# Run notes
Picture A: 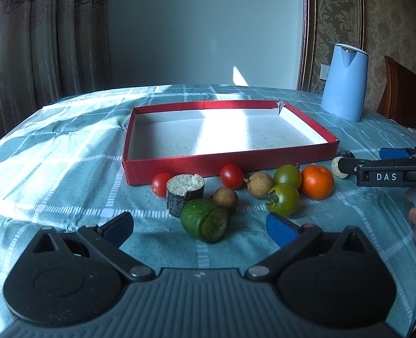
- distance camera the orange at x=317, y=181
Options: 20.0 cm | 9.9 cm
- 20.0 cm
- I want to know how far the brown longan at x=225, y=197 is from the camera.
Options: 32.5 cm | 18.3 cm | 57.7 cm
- 18.3 cm
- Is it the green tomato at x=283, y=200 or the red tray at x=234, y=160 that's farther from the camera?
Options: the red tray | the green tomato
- the red tray
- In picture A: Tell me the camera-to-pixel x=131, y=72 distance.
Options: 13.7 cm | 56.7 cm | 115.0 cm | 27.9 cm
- 115.0 cm
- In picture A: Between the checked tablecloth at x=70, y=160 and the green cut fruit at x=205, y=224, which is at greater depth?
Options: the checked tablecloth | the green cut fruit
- the checked tablecloth
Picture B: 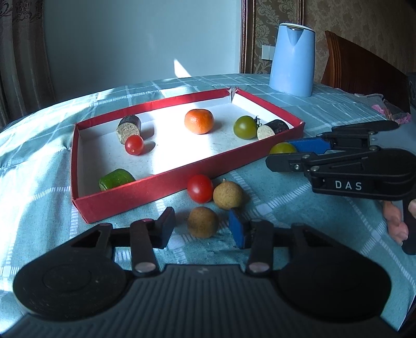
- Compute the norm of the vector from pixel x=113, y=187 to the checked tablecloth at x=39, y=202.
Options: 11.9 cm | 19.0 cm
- 11.9 cm
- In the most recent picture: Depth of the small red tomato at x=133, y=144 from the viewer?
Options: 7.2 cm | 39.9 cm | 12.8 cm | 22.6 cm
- 22.6 cm
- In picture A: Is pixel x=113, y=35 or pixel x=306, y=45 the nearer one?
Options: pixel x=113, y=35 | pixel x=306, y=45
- pixel x=306, y=45
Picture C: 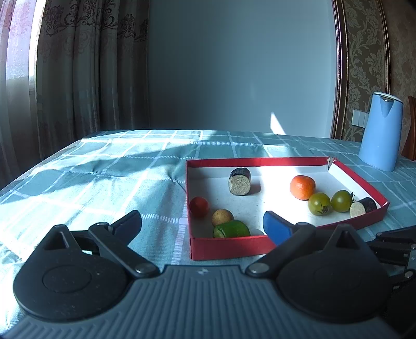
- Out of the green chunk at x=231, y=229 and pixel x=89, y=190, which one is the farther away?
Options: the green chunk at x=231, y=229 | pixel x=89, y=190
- pixel x=89, y=190
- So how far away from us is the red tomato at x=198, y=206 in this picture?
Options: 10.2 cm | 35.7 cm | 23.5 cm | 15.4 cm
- 23.5 cm
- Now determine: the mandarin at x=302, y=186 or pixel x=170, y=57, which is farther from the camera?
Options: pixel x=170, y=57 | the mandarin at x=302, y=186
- pixel x=170, y=57
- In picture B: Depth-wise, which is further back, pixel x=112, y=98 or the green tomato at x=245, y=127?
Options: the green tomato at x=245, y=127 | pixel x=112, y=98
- pixel x=112, y=98
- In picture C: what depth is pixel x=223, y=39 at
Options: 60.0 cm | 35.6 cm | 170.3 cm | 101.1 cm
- 101.1 cm
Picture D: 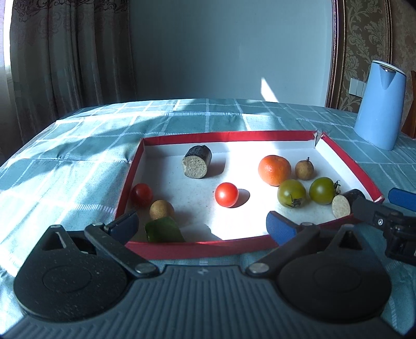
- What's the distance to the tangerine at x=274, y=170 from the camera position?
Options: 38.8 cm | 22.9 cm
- 22.9 cm
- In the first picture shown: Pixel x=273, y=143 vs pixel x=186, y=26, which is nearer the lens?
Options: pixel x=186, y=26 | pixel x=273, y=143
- pixel x=273, y=143
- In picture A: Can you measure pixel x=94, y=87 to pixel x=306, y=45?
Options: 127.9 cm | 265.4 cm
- 127.9 cm
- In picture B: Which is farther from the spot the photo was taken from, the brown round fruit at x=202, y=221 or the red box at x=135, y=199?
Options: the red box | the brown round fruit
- the red box
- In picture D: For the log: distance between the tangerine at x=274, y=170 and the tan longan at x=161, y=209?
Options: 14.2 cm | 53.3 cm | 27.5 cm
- 14.2 cm
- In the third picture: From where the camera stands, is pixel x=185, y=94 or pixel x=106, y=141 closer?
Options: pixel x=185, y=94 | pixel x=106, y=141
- pixel x=106, y=141
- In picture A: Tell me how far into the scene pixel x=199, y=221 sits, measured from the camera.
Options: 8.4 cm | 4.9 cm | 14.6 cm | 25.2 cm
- 14.6 cm
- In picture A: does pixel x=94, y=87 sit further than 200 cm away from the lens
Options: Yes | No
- No
